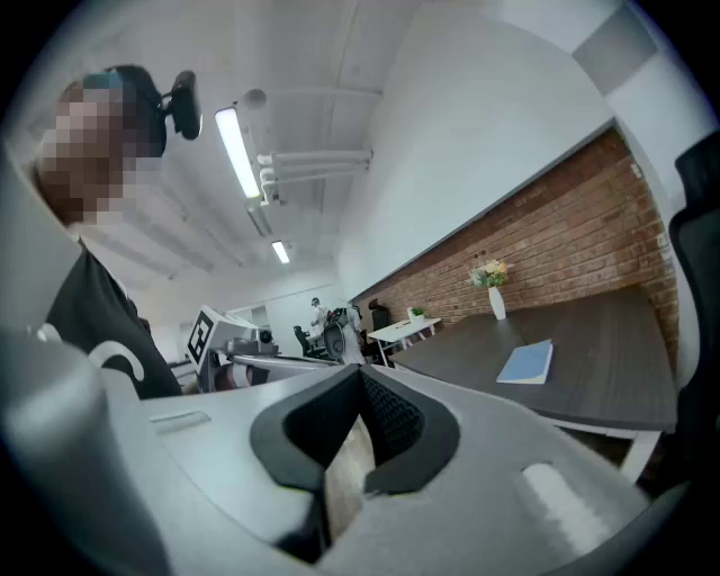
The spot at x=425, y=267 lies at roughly 6 ft from the camera.
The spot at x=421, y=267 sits 6 ft from the camera.
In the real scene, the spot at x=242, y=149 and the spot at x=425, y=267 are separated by 7 ft, point to point.
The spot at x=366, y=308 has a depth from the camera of 12 ft.
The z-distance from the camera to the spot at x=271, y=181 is 5 ft.
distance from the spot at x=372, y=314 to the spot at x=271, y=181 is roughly 8 ft
